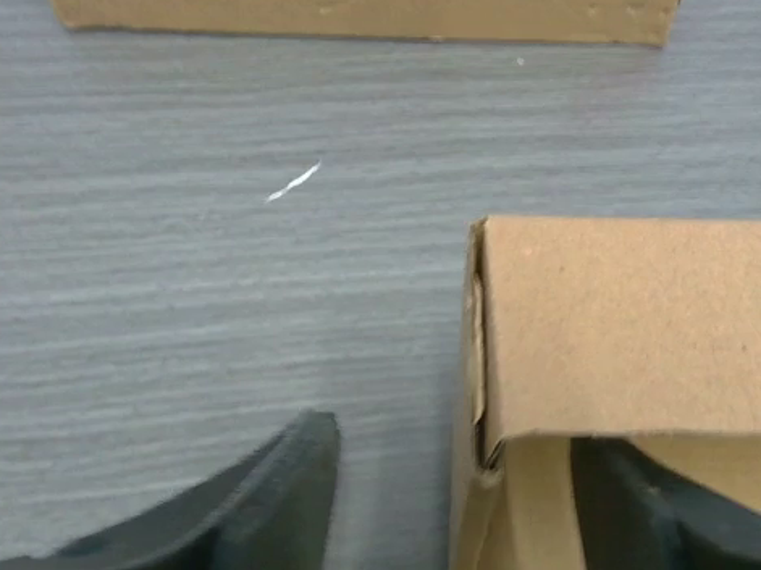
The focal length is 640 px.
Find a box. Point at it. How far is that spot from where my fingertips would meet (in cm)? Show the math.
Where the fingertips would meet: pixel (454, 434), depth ~ 14.9 cm
Box: pixel (390, 2), depth ~ 25.6 cm
Forward = object depth - fingertip depth = 25.6 - 14.9 = 10.7 cm
Right of the fingertips ~ -2.8 cm
Down from the fingertips ~ -16.2 cm
Distance = sqrt(forward**2 + right**2 + down**2) = sqrt(10.7**2 + (-2.8)**2 + (-16.2)**2) = 19.6 cm
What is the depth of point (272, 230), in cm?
22.4
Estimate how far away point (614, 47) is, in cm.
27.7
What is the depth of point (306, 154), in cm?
24.0
